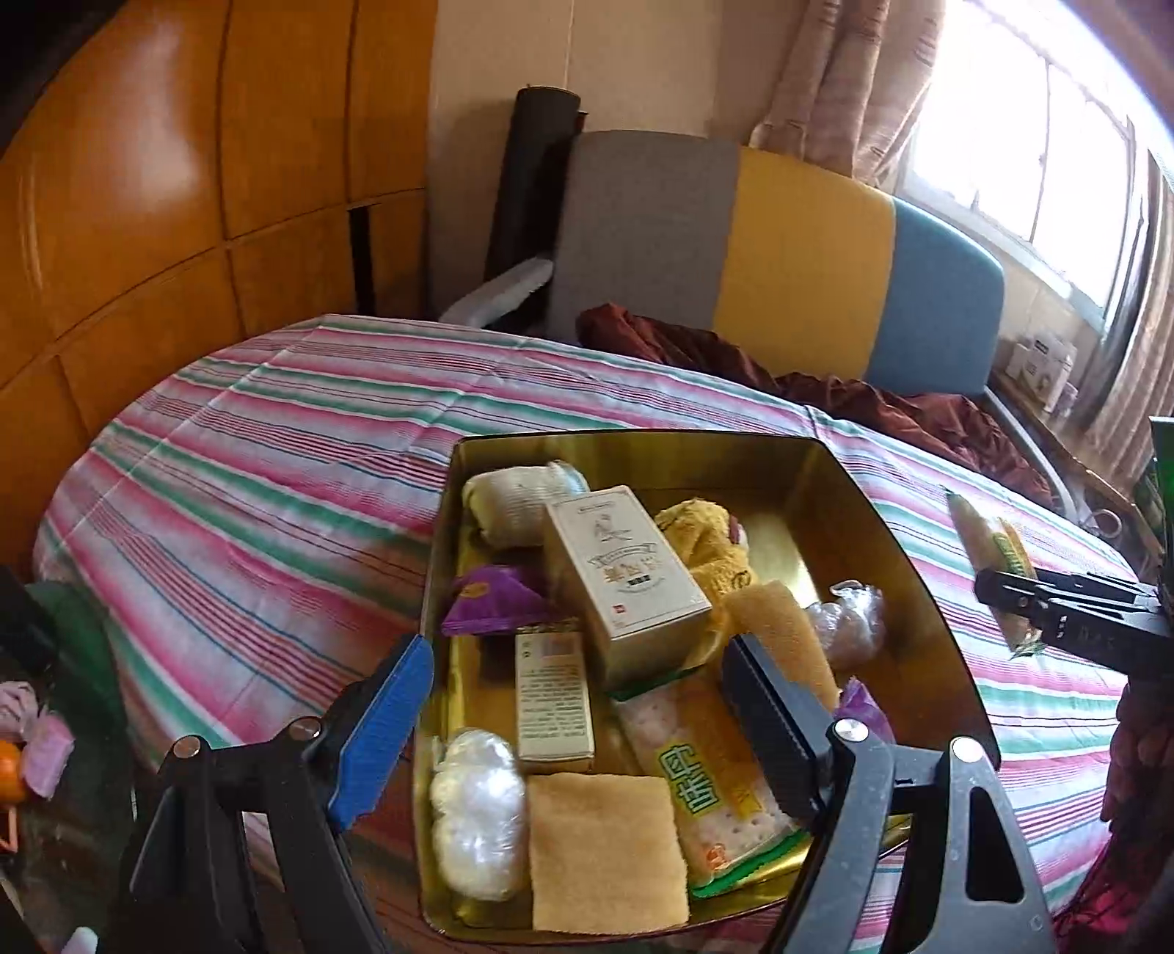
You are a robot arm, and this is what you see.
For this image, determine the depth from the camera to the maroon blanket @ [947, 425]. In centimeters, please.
It's 53.1 centimeters away.
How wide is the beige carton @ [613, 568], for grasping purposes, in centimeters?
The beige carton @ [613, 568]: about 5.6 centimeters.
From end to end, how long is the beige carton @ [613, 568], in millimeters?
105 millimeters end to end.
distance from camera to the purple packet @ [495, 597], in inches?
The camera is 8.3 inches from the purple packet @ [495, 597].
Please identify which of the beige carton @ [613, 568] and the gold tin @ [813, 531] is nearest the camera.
the beige carton
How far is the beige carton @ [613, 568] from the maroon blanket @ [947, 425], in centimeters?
About 67.9 centimeters.
